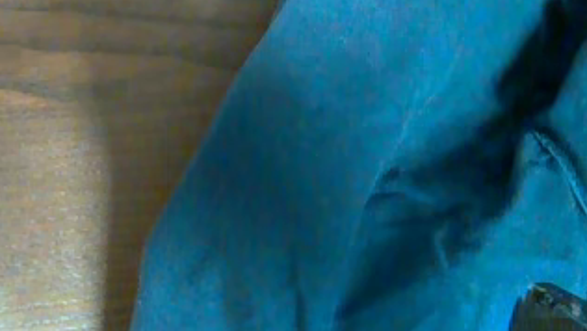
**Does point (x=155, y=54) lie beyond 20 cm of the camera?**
yes

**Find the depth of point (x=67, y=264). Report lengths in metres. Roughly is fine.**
0.22 m

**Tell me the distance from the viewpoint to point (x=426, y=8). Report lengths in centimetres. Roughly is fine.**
20 cm

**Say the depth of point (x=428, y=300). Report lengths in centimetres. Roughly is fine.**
16 cm

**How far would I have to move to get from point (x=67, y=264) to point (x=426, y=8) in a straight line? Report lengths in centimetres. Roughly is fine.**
16 cm

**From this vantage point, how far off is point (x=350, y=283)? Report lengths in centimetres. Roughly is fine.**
17 cm

